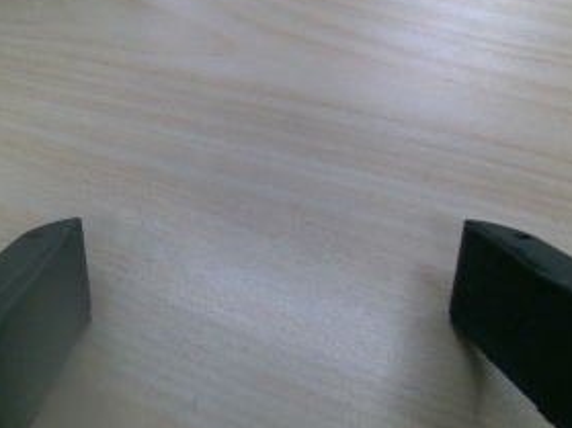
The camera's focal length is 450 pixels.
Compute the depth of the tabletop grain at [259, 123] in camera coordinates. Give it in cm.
Looks like 16 centimetres.
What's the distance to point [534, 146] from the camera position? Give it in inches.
The camera is 7 inches from point [534, 146].
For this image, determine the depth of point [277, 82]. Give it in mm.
Roughly 171 millimetres from the viewpoint.
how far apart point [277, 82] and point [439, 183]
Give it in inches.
Approximately 3 inches.
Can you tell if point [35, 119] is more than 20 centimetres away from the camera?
No.
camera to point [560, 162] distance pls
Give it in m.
I'd estimate 0.16 metres.
